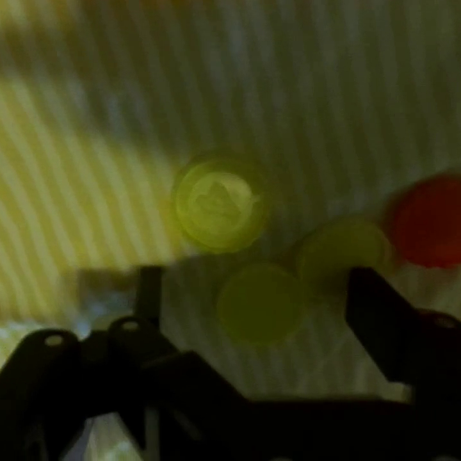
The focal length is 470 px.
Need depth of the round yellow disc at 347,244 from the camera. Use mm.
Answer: 153 mm
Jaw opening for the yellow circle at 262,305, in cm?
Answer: 3.0 cm
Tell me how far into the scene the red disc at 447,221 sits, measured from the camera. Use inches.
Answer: 5.8 in
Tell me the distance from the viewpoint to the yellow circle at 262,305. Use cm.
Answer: 16.3 cm
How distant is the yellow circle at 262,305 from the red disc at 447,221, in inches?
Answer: 2.5 in
